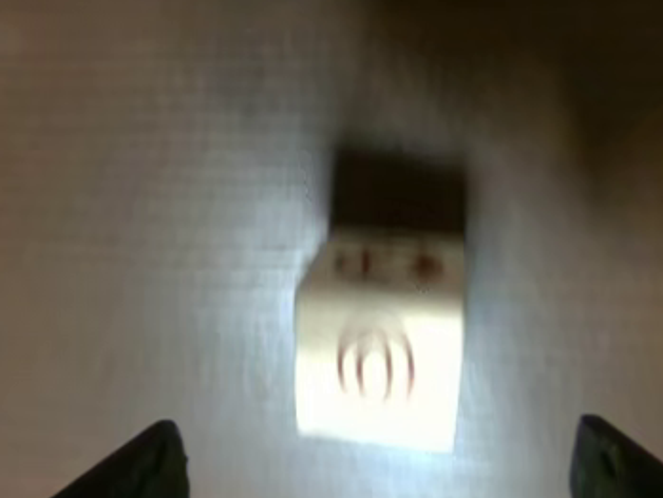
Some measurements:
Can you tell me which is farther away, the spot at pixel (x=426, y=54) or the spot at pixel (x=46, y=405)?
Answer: spot at pixel (x=46, y=405)
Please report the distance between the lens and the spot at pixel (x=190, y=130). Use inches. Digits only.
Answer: 5.4
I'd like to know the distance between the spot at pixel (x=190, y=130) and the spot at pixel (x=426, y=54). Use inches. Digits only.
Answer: 2.1
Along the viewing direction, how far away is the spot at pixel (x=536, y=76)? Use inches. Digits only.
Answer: 4.7
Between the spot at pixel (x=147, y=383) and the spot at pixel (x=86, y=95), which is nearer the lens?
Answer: spot at pixel (x=86, y=95)
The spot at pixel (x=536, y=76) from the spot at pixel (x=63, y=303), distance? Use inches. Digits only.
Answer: 4.9
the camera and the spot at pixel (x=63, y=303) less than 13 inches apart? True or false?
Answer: true
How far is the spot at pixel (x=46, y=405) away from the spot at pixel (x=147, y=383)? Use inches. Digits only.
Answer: 1.3
